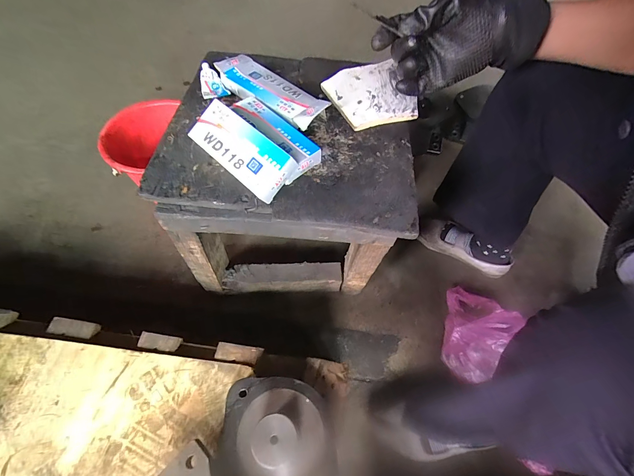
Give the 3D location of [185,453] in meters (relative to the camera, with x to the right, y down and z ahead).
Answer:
(-0.150, 0.247, 0.341)

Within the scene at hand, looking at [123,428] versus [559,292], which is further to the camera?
[559,292]

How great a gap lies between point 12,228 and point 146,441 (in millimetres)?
670

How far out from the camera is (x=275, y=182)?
1.169 ft

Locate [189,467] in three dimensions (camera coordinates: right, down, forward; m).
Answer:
(-0.143, 0.257, 0.335)

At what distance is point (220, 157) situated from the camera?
0.380 meters

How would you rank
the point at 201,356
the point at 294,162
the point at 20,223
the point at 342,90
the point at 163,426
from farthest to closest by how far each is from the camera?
the point at 20,223, the point at 342,90, the point at 201,356, the point at 163,426, the point at 294,162

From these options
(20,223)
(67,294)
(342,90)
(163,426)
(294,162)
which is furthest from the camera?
(20,223)

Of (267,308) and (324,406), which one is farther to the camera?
(267,308)

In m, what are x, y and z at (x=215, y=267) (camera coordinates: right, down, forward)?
(-0.183, 0.053, 0.538)

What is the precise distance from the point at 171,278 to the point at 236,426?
0.393 m

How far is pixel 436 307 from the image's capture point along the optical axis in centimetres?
68.8

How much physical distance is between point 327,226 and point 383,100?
10.11 inches

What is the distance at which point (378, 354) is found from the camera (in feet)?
2.009

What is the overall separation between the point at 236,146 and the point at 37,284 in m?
0.583

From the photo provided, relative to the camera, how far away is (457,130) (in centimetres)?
96.3

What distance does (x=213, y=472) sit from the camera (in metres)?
0.352

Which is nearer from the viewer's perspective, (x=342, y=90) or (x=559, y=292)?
(x=342, y=90)

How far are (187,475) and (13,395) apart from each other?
10.80 inches

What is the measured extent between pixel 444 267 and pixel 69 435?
73.8 cm

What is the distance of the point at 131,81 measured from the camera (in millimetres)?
1106

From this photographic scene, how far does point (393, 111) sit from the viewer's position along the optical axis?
1.555 feet

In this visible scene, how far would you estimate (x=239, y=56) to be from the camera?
50.7 cm
